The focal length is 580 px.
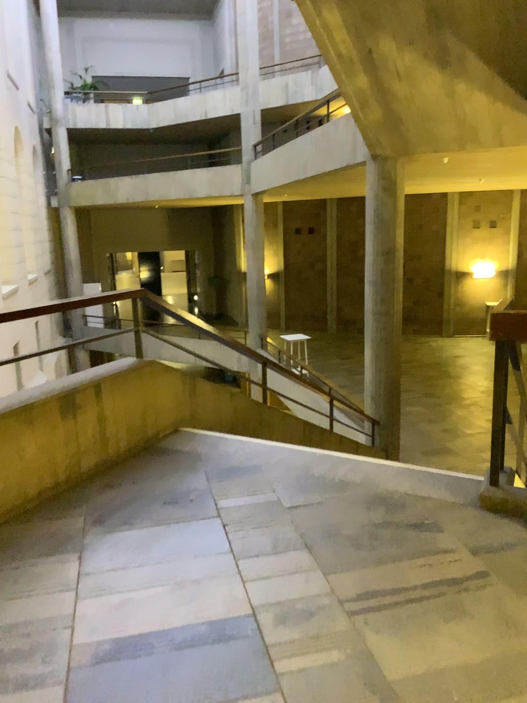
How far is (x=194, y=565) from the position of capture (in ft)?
7.55

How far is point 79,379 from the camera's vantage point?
3.15 metres

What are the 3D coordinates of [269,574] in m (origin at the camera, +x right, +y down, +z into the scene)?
(0.03, 0.88, 2.24)

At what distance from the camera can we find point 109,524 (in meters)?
2.63

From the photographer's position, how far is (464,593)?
6.84 feet

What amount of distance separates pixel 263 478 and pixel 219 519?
0.48m

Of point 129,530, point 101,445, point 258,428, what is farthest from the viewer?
point 258,428

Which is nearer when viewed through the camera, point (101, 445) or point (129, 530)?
point (129, 530)

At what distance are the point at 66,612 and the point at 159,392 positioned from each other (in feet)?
5.82

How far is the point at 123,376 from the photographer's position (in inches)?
135

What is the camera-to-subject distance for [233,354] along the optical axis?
4.72m

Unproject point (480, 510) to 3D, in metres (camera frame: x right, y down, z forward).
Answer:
(1.00, 0.77, 2.68)

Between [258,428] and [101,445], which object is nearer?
[101,445]

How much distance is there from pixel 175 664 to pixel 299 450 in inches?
70.6

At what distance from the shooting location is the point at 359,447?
11.7ft

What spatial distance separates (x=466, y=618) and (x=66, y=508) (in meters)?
1.83

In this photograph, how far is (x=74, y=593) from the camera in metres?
2.14

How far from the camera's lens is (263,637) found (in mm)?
1894

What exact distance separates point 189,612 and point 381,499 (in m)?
1.16

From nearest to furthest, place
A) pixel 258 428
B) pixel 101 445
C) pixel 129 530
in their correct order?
pixel 129 530 < pixel 101 445 < pixel 258 428

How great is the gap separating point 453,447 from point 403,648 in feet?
5.51

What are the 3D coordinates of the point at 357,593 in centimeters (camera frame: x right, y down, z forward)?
(34, 89, 209)
